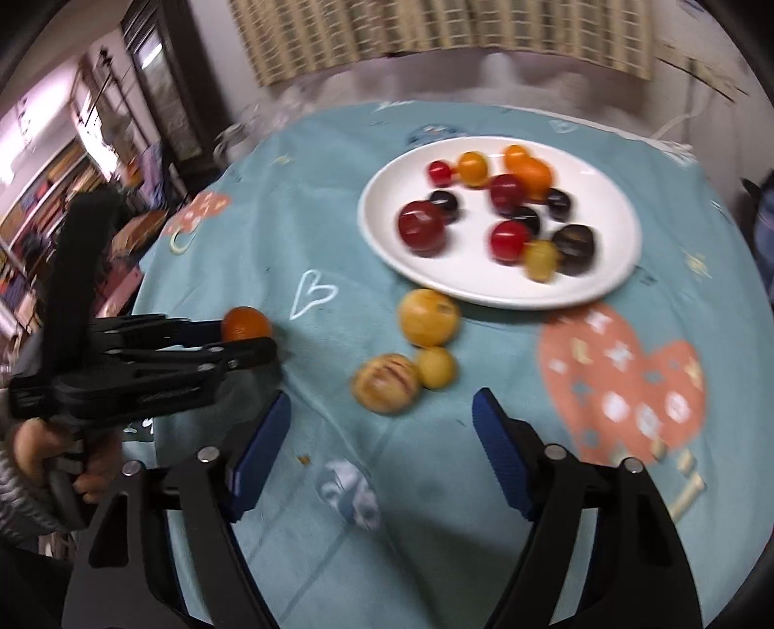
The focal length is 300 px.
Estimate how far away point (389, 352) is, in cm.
20.2
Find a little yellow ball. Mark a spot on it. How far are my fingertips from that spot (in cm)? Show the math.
Where the fingertips would meet: pixel (385, 398), depth ≈ 12.9 cm
Little yellow ball: pixel (437, 368), depth ≈ 17.0 cm
Ahead = object depth − fingertip depth = 17.0 − 12.9 = 4.1 cm
Right of the fingertips ≈ 3.0 cm
Down from the fingertips ≈ -0.6 cm
Straight-line distance = √(ahead² + right² + down²) = √(4.1² + 3.0² + (-0.6)²) = 5.1 cm
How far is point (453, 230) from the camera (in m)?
0.252
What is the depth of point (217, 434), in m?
0.191
